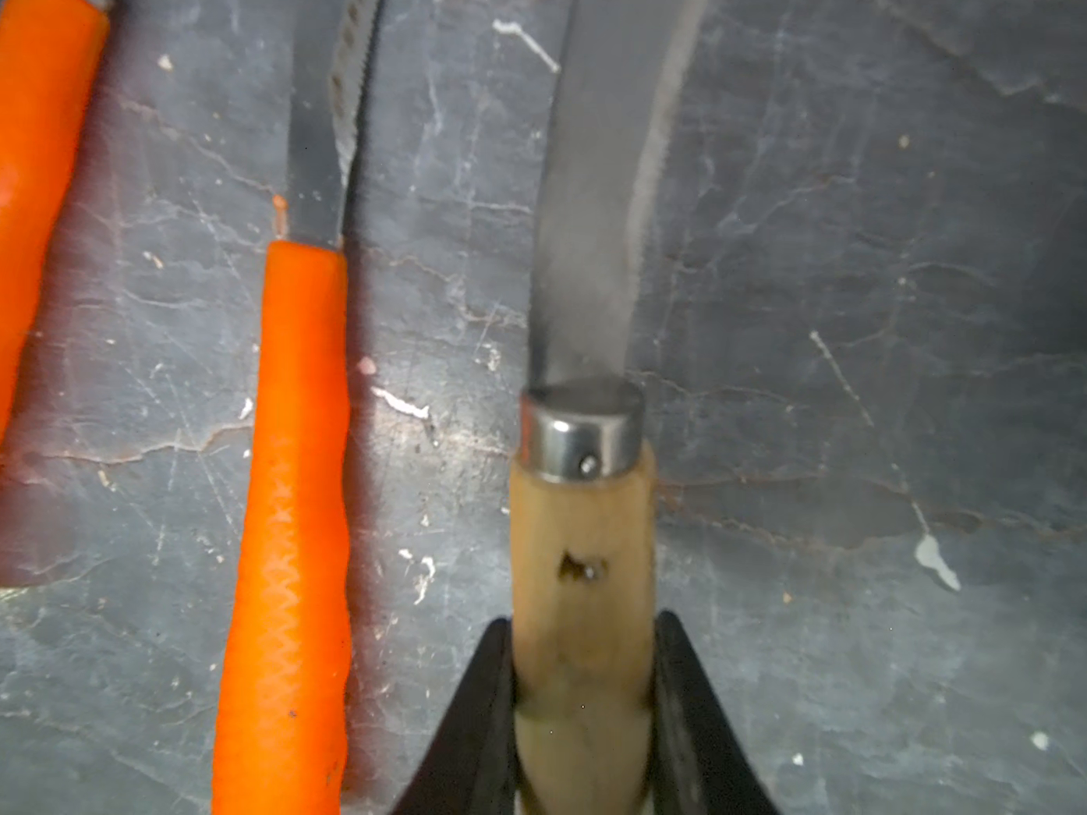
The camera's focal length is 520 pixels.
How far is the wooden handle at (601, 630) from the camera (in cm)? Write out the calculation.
Real size ~ 1.9 cm
Edge pixels: (512, 630), (653, 630)
Size in the image = 653 - 512 = 141 px
Depth = focal length * real size / size in the image = 520 * 1.9 / 141 = 7.0 cm
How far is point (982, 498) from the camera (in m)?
0.114
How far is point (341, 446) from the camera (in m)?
0.111
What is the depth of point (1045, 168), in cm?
10.0
